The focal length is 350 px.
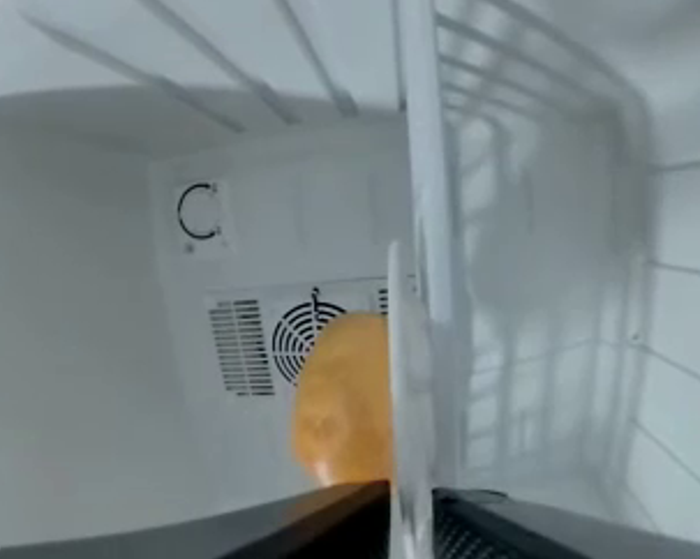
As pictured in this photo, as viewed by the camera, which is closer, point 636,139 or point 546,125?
point 636,139

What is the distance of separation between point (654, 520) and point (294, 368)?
31.1 cm

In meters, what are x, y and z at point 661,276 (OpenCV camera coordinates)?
(0.206, -0.007, 0.177)

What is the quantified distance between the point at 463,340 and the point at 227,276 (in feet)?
0.667

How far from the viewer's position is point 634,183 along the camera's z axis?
0.199 m

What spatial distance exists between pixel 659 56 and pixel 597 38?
0.043m

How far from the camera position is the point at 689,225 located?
15.0 cm

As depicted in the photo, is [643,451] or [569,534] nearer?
[569,534]

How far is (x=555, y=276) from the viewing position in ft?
0.812

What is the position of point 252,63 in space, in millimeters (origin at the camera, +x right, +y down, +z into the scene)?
(-49, -103, 156)

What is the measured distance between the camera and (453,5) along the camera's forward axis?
112 millimetres

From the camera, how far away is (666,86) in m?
0.144

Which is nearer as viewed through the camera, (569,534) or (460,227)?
(569,534)

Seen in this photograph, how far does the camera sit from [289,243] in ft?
0.915

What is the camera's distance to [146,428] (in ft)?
0.823

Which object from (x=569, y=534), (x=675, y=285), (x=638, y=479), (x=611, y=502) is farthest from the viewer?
(x=611, y=502)

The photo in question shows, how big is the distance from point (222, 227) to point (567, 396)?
13.00 inches

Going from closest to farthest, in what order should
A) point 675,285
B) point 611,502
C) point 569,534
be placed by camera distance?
point 569,534 < point 675,285 < point 611,502

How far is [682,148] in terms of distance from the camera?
0.488ft

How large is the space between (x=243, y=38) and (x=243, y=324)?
0.716 feet

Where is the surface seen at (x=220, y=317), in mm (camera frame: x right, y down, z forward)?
(-113, 32, 299)

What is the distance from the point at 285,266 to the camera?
282mm

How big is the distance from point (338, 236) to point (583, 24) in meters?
0.206
